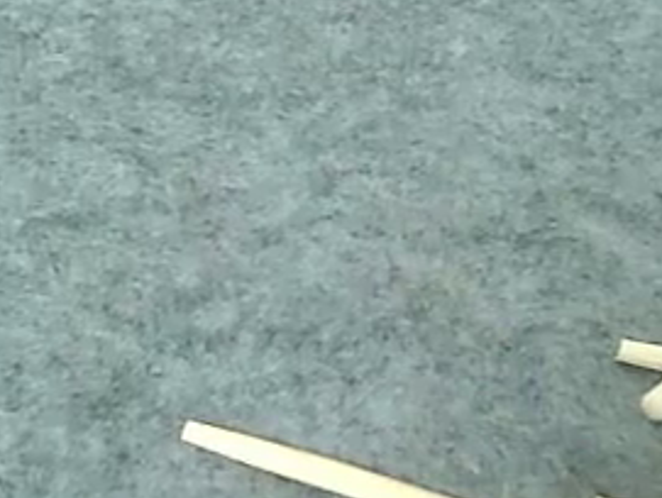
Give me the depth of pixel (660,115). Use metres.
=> 0.242m.
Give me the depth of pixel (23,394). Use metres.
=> 0.198m.
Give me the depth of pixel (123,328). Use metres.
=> 0.206m.
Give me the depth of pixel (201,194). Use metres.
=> 0.221m.
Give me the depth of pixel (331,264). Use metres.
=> 0.215m.
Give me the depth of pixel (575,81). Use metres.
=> 0.243m.
